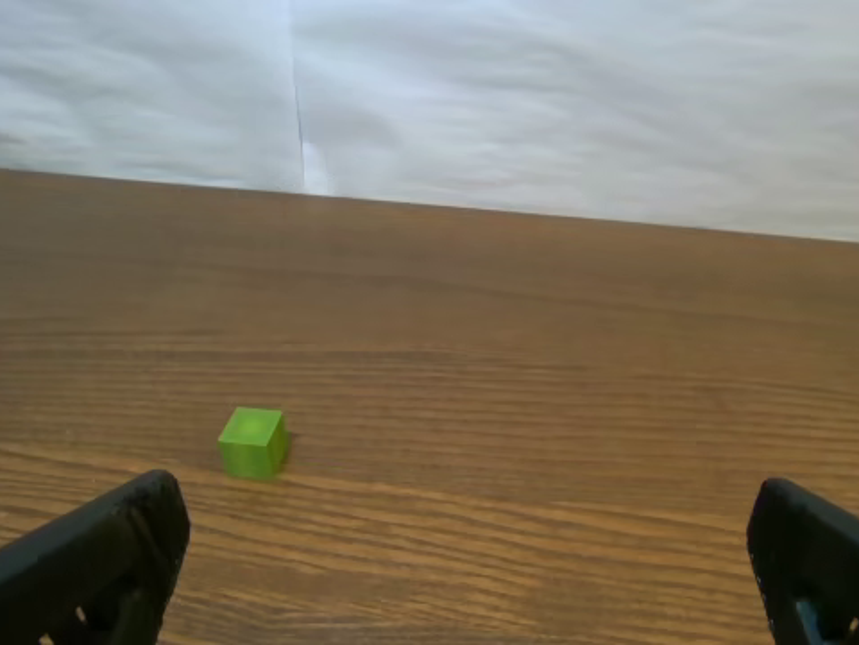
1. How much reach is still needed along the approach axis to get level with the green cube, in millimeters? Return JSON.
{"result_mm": 170}
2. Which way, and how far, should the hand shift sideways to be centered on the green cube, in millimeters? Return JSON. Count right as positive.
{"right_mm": -114}
